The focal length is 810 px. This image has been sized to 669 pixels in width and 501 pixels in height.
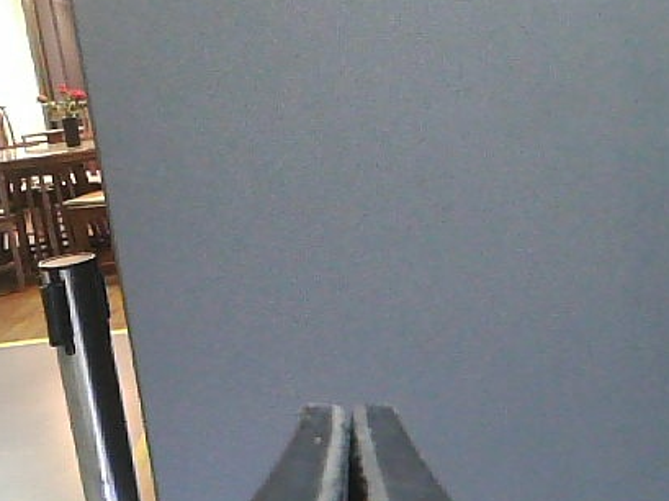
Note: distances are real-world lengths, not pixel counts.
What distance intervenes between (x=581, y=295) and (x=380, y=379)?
0.142 m

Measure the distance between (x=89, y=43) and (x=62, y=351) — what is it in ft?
1.625

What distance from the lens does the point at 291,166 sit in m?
0.506

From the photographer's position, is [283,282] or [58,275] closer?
[283,282]

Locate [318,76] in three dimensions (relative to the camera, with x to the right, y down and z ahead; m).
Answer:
(-0.010, -0.106, 0.495)

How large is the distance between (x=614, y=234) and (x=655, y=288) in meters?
0.045

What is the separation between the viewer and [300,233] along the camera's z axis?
516 mm

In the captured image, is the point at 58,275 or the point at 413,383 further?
the point at 58,275

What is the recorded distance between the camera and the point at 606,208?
19.95 inches

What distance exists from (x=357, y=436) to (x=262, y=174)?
41.1cm

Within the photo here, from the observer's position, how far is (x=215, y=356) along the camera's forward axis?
53.7 centimetres

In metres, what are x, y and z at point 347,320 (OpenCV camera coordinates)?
(0.009, 0.046, 0.529)

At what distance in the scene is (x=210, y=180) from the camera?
0.509 metres

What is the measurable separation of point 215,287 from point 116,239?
0.225 feet

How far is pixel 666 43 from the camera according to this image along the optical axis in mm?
473

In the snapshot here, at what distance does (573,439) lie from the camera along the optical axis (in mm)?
550

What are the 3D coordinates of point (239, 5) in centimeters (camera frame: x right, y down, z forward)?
(-5.6, -14.5, 48.7)

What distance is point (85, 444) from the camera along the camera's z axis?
932 mm

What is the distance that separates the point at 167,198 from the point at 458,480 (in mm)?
274

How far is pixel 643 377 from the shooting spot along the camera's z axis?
1.758 ft
